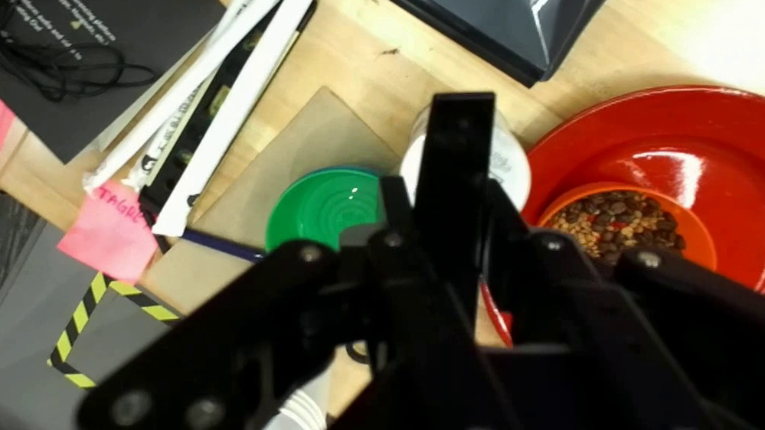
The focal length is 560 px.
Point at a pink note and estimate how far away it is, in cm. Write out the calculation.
Pixel: (107, 241)
Edge pixels: (81, 210), (153, 255)
Span in pixels = √((153 - 81)² + (255 - 210)²) = 85 px
Real span ≈ 7.5 cm
Depth = focal length · real span / span in pixels = 560 · 7.5 / 85 = 49.4 cm
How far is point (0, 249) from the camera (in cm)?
165.2
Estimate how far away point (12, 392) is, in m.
1.808
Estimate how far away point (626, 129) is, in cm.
39.4
